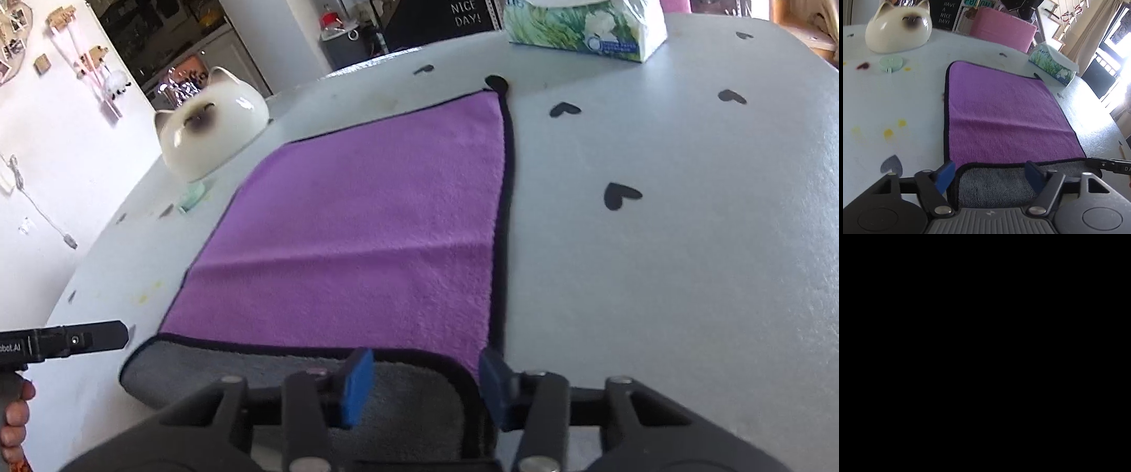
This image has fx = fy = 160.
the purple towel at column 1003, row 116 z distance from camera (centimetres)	27.6
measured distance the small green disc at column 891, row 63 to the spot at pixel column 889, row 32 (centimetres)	7.8
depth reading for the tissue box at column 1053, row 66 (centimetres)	50.1
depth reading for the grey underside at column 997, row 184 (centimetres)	17.7
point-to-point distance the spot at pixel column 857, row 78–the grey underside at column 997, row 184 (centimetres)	29.3
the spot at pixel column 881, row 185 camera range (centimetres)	7.2
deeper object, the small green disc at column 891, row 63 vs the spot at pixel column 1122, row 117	spot at pixel column 1122, row 117
